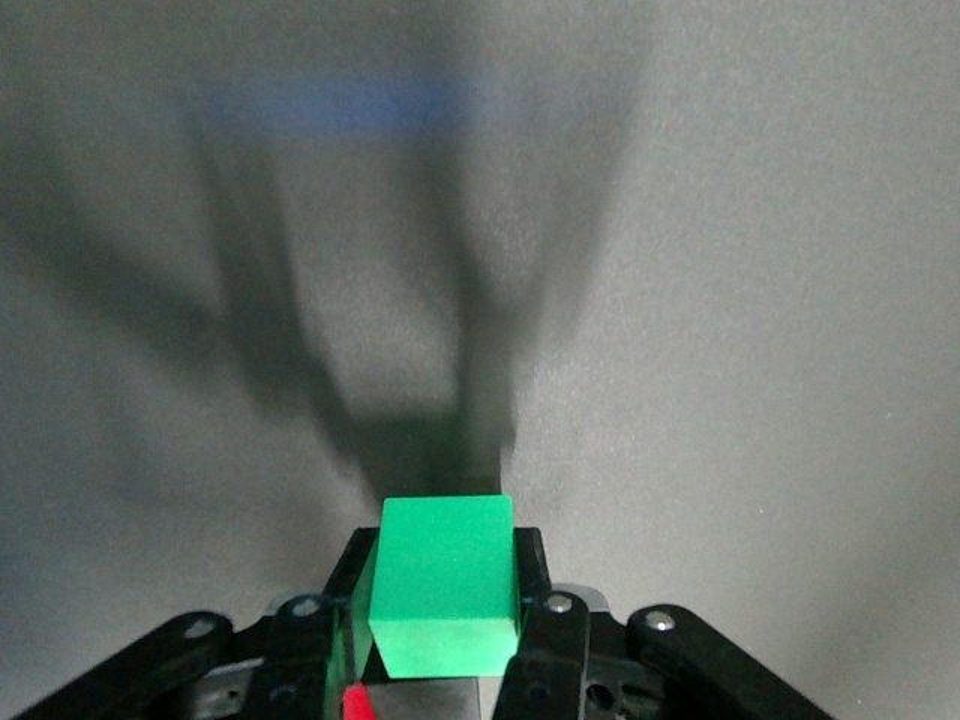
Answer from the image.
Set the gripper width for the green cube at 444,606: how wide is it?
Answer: Approx. 3.2 cm
